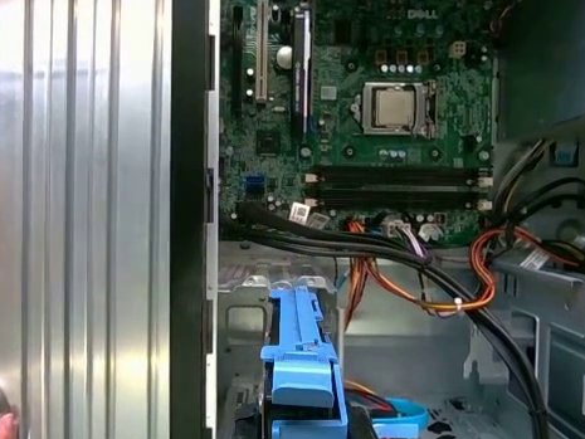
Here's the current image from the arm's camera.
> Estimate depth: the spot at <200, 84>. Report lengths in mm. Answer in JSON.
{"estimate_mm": 279}
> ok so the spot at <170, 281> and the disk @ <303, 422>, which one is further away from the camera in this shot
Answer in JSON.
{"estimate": "spot at <170, 281>"}
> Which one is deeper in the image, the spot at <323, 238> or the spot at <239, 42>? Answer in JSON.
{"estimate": "spot at <239, 42>"}
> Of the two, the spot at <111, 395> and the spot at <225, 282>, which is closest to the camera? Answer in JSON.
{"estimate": "spot at <225, 282>"}
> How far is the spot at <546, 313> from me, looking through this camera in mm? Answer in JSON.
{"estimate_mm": 353}
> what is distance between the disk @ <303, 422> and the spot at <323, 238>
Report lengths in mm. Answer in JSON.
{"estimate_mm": 245}
